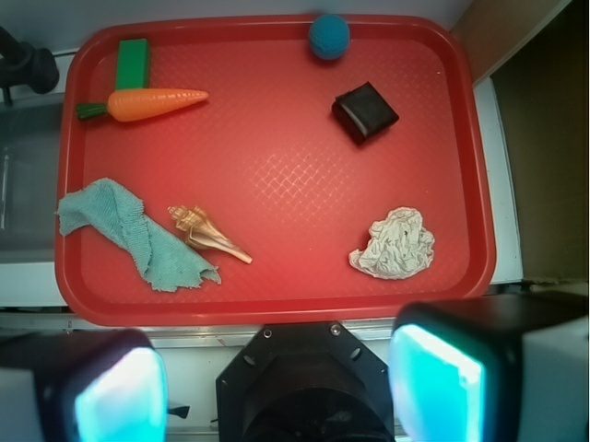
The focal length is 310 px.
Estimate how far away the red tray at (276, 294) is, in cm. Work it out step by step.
Physical span ≈ 40.5 cm
Opposite edges: (59, 176), (483, 162)
Apparent span = sqrt((483 - 59)^2 + (176 - 162)^2) = 424 px
Distance from the camera = focal length * physical span / apparent span = 310 * 40.5 / 424 = 29.6 cm
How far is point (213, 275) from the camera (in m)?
0.278
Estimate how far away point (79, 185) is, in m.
0.284
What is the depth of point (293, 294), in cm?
28.1
